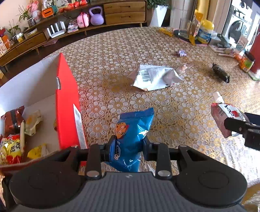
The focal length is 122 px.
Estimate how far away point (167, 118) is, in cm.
24.3
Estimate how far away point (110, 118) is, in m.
0.247
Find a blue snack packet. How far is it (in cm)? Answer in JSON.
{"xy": [132, 130], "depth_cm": 13.7}
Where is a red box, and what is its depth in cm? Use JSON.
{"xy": [66, 104], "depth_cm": 17.4}
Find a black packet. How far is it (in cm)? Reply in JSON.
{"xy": [220, 74], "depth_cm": 28.9}
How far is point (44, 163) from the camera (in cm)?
6.0
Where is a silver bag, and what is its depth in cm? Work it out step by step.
Location: (154, 76)
Endpoints: (155, 89), (155, 65)
Size in pixels = 89 - 65 = 24 px
Physical size ≈ 5.5 cm
Distance from the camera = focal length * physical size / size in pixels = 122 * 5.5 / 24 = 28.0 cm
